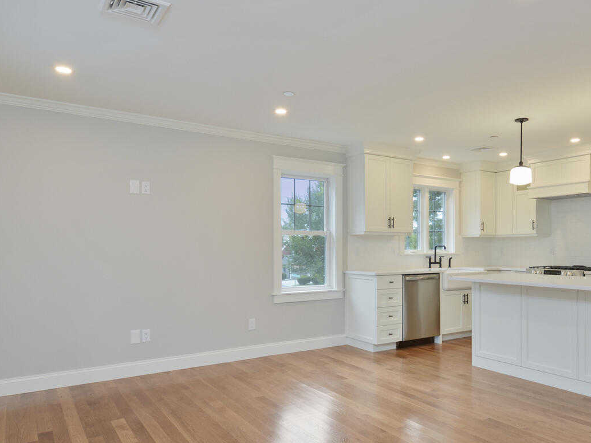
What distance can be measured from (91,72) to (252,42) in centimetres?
134

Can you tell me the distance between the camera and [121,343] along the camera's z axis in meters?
4.71

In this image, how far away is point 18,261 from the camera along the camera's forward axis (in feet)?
14.3

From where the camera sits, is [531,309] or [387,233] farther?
[387,233]

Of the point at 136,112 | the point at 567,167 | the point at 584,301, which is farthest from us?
the point at 567,167

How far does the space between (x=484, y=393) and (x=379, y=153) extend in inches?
121

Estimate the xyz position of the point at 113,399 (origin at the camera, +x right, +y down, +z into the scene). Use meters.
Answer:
(-1.42, 1.43, 4.04)

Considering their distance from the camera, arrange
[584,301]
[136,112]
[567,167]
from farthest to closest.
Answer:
[567,167] > [136,112] > [584,301]

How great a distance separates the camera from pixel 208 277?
5137 mm

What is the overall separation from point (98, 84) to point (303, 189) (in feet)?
8.33

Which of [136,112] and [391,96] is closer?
[391,96]

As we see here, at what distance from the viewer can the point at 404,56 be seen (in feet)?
10.4

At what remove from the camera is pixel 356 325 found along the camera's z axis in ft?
19.0

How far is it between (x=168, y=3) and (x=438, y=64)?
5.63 feet

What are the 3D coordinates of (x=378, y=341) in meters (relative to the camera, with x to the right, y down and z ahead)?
(0.98, 1.39, 5.50)

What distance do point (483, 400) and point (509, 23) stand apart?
2689 mm

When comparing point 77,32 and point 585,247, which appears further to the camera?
point 585,247

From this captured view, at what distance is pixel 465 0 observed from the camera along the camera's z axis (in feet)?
7.98

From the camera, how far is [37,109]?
14.8 ft

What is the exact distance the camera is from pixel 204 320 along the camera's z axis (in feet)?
16.7

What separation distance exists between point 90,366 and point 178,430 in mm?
1670

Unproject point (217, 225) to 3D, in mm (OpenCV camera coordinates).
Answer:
(-770, 59, 5223)

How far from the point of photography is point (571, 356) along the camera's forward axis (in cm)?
373
